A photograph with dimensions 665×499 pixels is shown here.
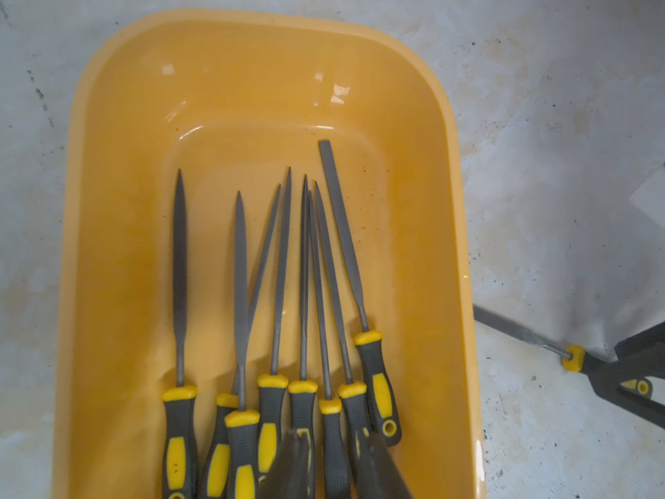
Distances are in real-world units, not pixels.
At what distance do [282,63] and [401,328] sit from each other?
0.152 metres

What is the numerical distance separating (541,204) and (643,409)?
0.410ft

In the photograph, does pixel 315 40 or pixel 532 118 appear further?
pixel 532 118

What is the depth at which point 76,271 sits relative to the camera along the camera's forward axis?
0.377 ft

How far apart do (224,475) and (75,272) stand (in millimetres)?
116

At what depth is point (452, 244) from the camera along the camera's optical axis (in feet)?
0.497

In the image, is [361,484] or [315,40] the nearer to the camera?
[361,484]

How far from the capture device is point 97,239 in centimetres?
12.9

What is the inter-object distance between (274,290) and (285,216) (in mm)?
42

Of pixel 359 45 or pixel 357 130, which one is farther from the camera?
pixel 357 130

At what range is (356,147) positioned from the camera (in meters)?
0.211

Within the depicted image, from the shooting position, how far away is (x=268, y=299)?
0.188 meters

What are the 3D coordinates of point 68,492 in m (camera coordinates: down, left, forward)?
(0.076, 0.088, 0.105)

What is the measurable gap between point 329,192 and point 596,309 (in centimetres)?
20.4

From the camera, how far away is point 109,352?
0.134 m

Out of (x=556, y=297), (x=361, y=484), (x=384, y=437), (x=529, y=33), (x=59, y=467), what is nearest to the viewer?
(x=361, y=484)

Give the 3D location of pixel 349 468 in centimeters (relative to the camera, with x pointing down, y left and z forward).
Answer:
(11.0, -0.9, 17.4)

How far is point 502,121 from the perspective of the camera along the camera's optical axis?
0.240 metres

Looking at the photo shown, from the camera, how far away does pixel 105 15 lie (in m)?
0.194

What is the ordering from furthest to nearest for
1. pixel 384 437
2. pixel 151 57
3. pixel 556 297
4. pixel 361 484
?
1. pixel 556 297
2. pixel 384 437
3. pixel 151 57
4. pixel 361 484

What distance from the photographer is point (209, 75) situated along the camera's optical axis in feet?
0.556

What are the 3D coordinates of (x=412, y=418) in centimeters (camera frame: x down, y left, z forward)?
(8.9, -4.4, 18.4)

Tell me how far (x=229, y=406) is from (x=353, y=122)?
0.562 ft
